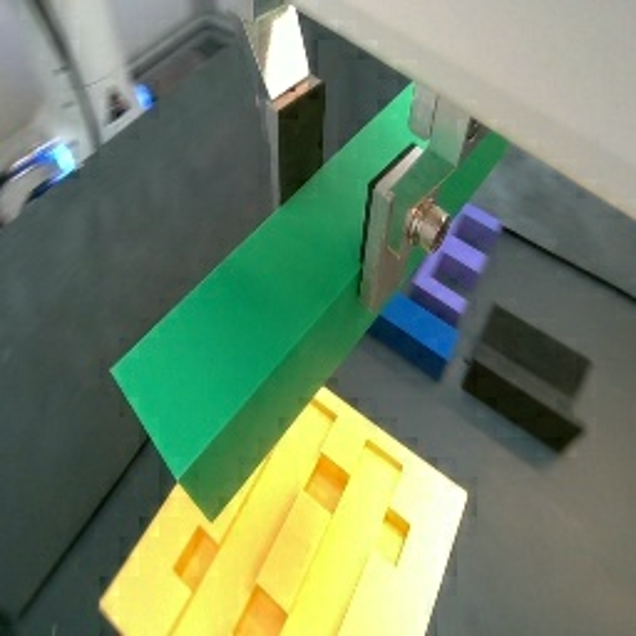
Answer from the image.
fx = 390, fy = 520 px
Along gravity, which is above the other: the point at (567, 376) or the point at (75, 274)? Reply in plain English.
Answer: The point at (75, 274) is higher.
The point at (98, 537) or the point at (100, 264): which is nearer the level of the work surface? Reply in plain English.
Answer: The point at (98, 537) is lower.
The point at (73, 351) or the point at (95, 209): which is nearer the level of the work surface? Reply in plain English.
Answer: It's the point at (73, 351).
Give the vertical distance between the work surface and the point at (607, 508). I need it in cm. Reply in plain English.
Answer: It's 0.0 cm up.
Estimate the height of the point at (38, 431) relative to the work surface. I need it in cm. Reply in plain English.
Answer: Its height is 7.0 cm.
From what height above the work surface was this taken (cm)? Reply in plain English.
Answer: It's 40.7 cm up.
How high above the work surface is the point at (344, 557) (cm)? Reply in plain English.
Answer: Its height is 4.3 cm.
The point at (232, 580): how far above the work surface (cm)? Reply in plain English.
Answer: It's 4.4 cm up.
